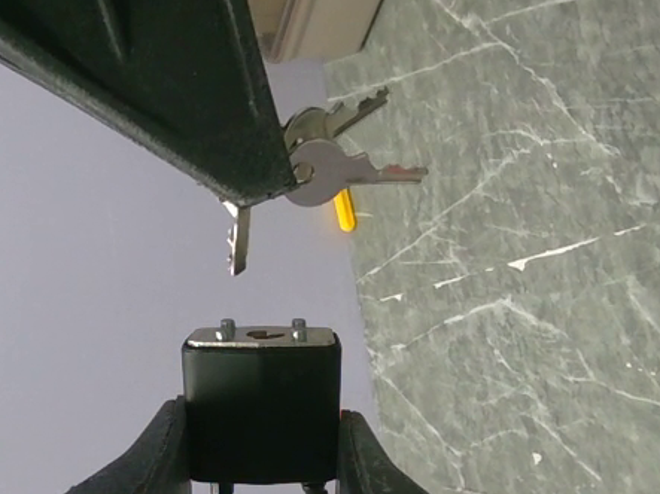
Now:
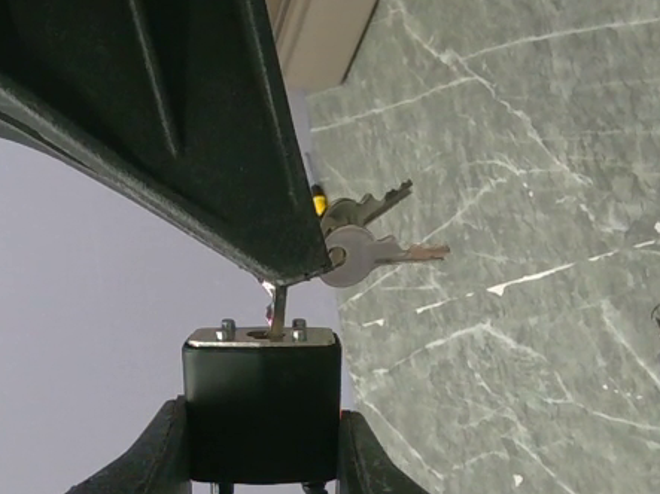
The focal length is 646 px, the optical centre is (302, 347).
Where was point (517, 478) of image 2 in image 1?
[536, 456]
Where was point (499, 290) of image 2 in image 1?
[521, 265]
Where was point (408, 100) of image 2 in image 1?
[429, 67]
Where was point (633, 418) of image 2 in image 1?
[658, 398]
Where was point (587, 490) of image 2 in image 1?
[608, 470]
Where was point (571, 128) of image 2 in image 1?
[598, 96]
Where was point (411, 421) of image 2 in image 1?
[429, 398]
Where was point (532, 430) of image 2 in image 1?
[552, 409]
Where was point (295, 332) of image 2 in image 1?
moved
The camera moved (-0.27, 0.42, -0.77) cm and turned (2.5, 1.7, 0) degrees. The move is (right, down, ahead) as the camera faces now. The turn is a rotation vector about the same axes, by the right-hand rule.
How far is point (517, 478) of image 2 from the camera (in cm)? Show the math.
Same point in image 1: (536, 456)
Lens distortion: small
Without the rotation = (536, 456) rotated by (-2.5, -1.7, 0) degrees = (516, 484)
Parallax in y = 484 − 478 = 6 px, too small to triangulate
Depth by eye ≈ 59.8 cm
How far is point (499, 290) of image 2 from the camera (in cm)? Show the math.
Same point in image 1: (521, 265)
Lens distortion: small
Without the rotation = (521, 265) rotated by (-2.5, -1.7, 0) degrees = (499, 294)
Parallax in y = 294 − 290 = 4 px, too small to triangulate
Depth by eye ≈ 59.4 cm
